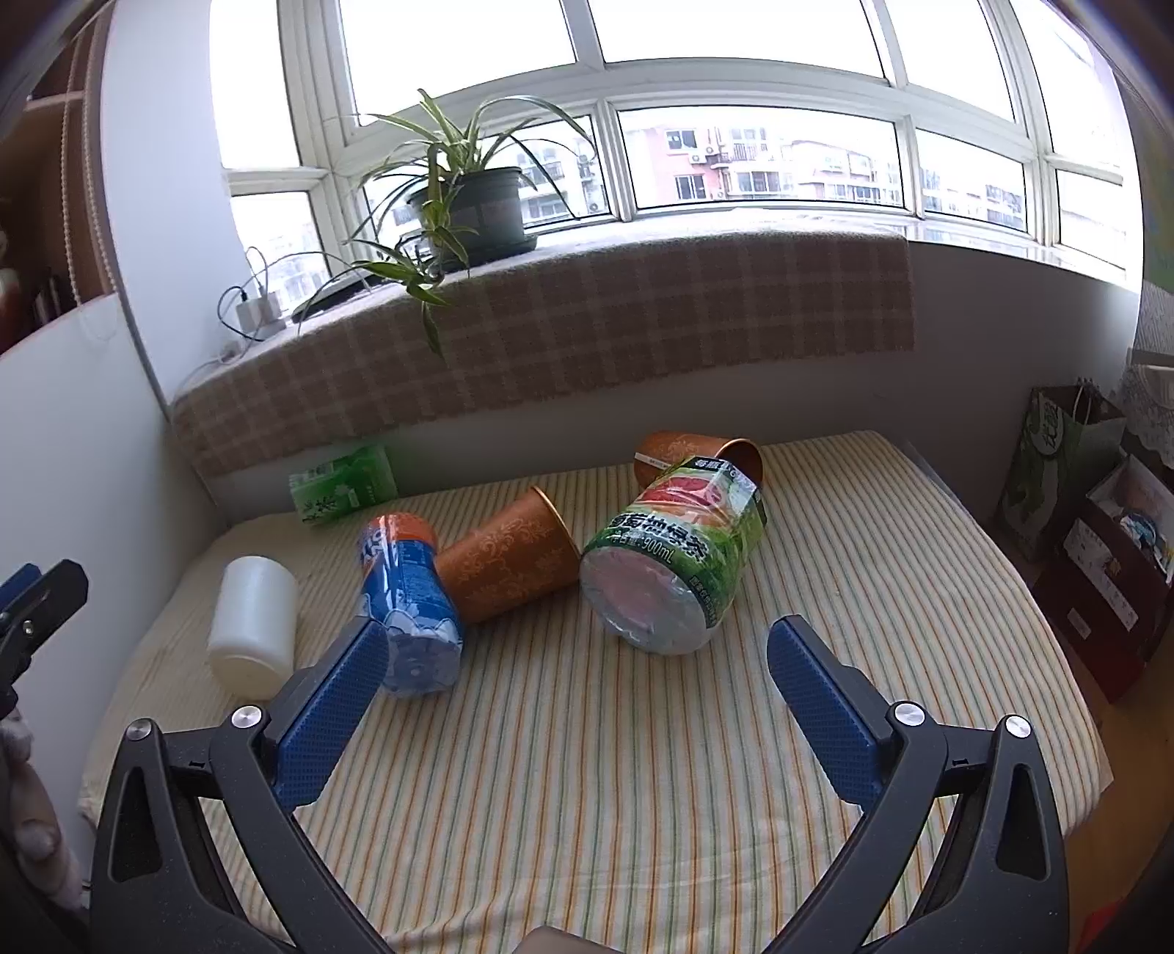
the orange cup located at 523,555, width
58 mm
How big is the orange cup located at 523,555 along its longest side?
85 mm
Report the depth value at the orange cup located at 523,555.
272 mm
